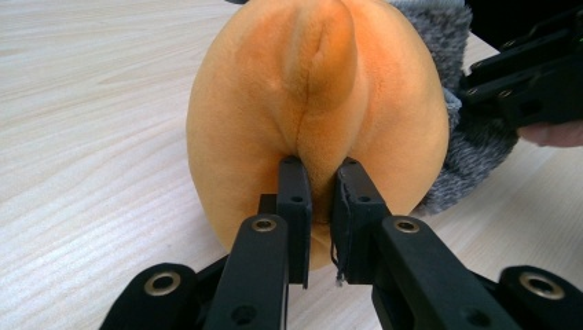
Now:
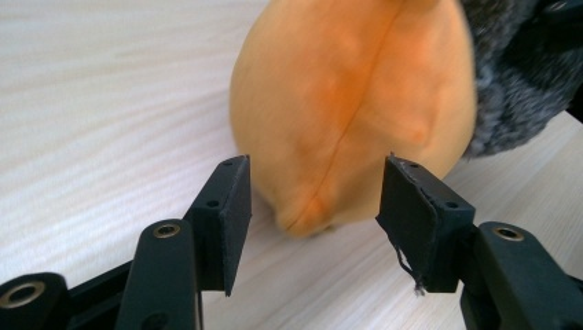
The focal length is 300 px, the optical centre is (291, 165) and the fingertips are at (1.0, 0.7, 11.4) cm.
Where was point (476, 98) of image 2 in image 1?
[446, 116]
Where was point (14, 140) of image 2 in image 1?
[2, 178]
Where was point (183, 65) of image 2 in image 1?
[165, 87]
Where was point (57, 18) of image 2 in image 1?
[43, 49]
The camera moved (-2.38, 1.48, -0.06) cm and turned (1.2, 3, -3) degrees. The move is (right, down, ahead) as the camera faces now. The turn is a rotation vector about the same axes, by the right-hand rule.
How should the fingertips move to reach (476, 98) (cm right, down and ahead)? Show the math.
Match in image 1: (446, 116)
Lens distortion: small
Corrected for the turn = (446, 116) rotated by (-1.2, -3, 3) degrees = (428, 131)
Shift in x = 428 - 476 = -48 px
Pixels from centre = 428 - 291 = 137 px
Depth = (focal length * move right - pixels from centre * move ahead) / shift = (300 * (-2.38) - 137 * (-0.06)) / (-48) = (-714 - (-8.22)) / (-48) = -705.78 / (-48) = 14.7 cm
Right of the camera = (x - centre x) * depth / focal length = (476 - 291) * 14.7 / 300 = 9.1 cm
Down from the camera = (y - centre y) * depth / focal length = (98 - 165) * 14.7 / 300 = -3.3 cm
Offset = (right, down, depth) - fingertips = (9.1, -3.3, 14.7) - (1.0, 0.7, 11.4) = (8.1, -4.0, 3.3) cm
Would the fingertips close on that exact spot? no
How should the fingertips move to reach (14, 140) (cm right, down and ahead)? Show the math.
Match in image 1: (2, 178)
Lens distortion: small
Corrected for the turn = (2, 178) rotated by (-1.2, -3, 3) degrees = (-31, 169)
Shift in x = -31 - 14 = -45 px
Pixels from centre = -31 - 291 = -322 px
Depth = (focal length * move right - pixels from centre * move ahead) / shift = (300 * (-2.38) - (-322) * (-0.06)) / (-45) = (-714 - 19.32) / (-45) = -733.32 / (-45) = 16.3 cm
Right of the camera ≈ -15.2 cm
Down from the camera ≈ -1.3 cm
Offset = (right, down, depth) - fingertips = (-15.2, -1.3, 16.3) - (1.0, 0.7, 11.4) = (-16.2, -2.0, 4.9) cm
Would the fingertips close on that exact spot? no
